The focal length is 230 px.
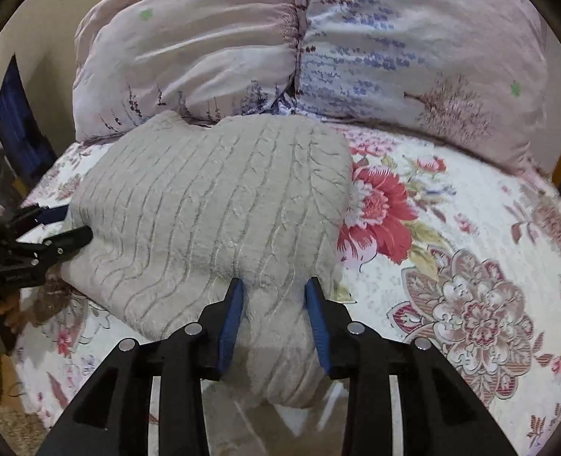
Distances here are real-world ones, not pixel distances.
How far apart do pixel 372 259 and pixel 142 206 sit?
0.165m

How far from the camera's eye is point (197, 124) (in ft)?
0.963

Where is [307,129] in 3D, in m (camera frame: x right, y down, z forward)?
(0.025, -0.087, 0.189)

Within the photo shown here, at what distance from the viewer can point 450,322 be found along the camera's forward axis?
11.2 cm

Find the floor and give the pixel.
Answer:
(3, 426)

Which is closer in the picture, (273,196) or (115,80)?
(273,196)

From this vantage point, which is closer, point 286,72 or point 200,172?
point 200,172

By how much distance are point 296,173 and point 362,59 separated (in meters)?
0.194

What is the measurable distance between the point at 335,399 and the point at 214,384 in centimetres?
6.7

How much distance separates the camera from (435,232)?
15.9cm

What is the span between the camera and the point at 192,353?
2.53 inches

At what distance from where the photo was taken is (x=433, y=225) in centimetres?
16.3

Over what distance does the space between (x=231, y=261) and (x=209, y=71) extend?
0.259 m

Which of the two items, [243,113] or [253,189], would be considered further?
[243,113]

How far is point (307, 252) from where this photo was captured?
4.91 inches

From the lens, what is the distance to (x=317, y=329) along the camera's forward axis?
89 millimetres

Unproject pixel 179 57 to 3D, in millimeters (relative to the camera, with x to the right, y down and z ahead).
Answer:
(-136, -232, 222)

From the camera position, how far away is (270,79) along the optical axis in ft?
0.830
